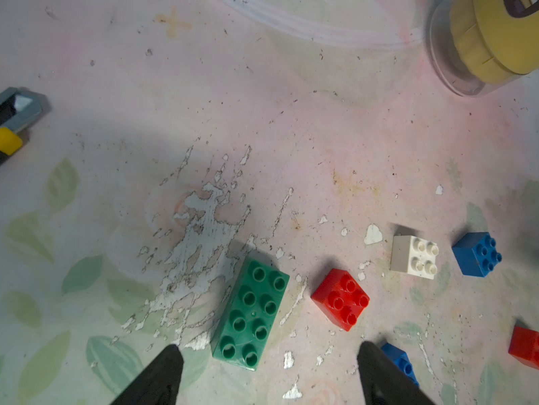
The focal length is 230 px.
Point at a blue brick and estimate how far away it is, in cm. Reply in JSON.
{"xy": [477, 255], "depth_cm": 22.2}
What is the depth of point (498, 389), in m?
0.247
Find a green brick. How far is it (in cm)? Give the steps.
Pixel: (239, 339)
Edges: (226, 306), (273, 323)
Span in pixels = √((273 − 226)² + (323 − 306)²) = 50 px
Physical span ≈ 3.4 cm
Distance from the camera = focal length × physical span ÷ span in pixels = 230 × 3.4 ÷ 50 = 15.6 cm
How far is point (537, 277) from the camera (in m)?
0.283
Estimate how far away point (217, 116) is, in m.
0.174
